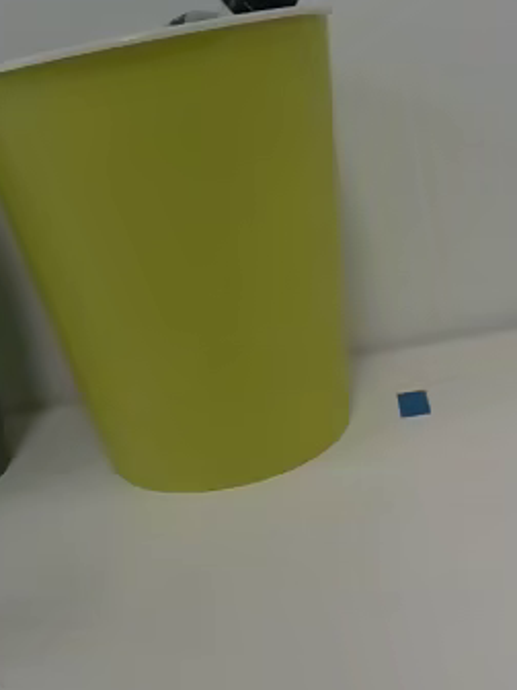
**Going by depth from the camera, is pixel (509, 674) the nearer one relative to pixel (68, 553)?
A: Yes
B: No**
A

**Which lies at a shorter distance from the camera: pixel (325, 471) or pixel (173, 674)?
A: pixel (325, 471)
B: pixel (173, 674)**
B

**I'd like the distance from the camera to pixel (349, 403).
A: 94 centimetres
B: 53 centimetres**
B

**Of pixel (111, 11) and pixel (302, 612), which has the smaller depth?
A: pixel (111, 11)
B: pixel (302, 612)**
B

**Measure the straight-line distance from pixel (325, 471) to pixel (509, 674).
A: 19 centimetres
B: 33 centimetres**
A

